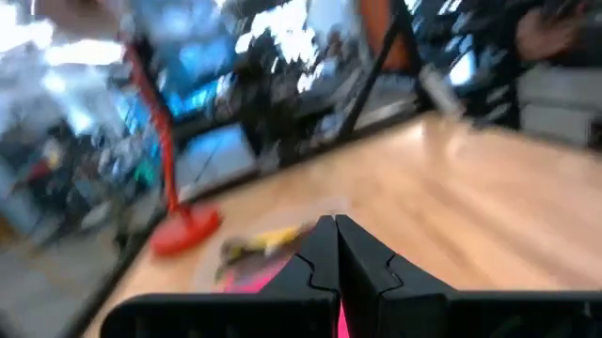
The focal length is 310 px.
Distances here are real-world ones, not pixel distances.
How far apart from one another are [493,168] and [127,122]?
4.834 meters

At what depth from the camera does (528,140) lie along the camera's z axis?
47.2cm

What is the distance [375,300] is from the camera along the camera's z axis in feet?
0.201

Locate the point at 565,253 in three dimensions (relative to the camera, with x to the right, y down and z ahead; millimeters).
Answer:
(236, 73, 271)

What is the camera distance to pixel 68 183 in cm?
414.3

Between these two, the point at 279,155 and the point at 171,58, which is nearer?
the point at 279,155

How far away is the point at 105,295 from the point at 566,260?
0.637 metres

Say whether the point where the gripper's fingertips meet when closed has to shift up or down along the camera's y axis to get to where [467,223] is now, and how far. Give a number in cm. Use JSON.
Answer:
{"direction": "down", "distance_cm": 4.1}

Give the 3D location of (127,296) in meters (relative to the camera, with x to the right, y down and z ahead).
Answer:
(-0.289, 0.204, 0.494)

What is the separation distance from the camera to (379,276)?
2.49 inches

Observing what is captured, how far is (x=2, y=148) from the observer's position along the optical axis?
12.646 ft

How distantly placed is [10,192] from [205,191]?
4776 millimetres

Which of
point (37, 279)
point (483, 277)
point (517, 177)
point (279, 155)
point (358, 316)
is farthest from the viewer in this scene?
point (37, 279)

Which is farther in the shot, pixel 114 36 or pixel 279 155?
pixel 279 155

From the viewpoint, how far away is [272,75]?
59.6 centimetres

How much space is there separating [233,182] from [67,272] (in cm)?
362.7

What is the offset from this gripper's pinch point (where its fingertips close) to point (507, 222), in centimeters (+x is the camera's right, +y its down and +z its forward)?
(21.4, 3.7, 22.2)

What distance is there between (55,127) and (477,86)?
4.976m

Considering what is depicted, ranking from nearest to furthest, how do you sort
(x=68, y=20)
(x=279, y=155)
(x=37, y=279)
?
(x=68, y=20), (x=279, y=155), (x=37, y=279)

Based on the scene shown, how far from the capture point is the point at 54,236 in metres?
4.185

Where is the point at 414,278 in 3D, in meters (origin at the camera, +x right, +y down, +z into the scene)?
(0.023, 0.022, 0.062)

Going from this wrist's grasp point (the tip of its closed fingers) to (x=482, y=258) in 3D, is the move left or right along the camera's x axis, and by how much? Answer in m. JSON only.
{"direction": "right", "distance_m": 0.168}

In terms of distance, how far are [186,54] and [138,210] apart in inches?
155.94

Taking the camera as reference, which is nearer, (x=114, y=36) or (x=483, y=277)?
(x=483, y=277)

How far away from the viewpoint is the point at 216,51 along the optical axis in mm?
1448

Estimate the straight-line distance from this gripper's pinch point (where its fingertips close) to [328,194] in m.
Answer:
0.454

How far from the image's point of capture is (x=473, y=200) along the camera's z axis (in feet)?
1.279
